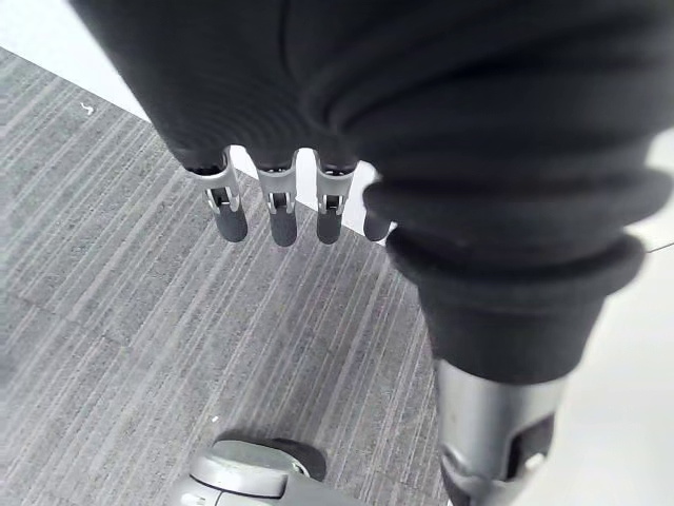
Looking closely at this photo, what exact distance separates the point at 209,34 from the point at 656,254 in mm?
610

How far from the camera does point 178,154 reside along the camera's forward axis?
0.330ft

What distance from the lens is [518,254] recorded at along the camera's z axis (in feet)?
0.178

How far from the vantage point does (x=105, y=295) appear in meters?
0.504

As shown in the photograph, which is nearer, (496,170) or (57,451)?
(496,170)

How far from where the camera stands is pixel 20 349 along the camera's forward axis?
45.3 cm

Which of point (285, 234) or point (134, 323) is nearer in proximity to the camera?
point (285, 234)

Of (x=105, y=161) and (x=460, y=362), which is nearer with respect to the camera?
(x=460, y=362)

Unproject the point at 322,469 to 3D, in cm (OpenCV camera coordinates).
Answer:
(-3.7, 33.1, 50.4)

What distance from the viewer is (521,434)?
0.072 meters

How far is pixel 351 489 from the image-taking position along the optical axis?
0.511 m

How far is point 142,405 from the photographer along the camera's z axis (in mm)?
479

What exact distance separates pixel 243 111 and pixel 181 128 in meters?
0.021

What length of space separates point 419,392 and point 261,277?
34.9 centimetres

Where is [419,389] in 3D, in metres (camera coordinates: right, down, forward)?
(0.132, 0.231, 0.571)

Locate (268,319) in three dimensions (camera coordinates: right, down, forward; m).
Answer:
(-0.134, 0.102, 0.549)

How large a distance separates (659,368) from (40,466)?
811 mm

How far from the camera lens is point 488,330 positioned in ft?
0.210

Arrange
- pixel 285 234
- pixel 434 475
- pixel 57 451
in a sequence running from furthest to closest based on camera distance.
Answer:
1. pixel 434 475
2. pixel 57 451
3. pixel 285 234

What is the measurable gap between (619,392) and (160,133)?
56.6cm

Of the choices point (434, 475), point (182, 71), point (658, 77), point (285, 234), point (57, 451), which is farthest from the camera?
point (434, 475)

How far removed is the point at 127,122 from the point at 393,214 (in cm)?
70.4

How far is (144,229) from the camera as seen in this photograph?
0.544 metres
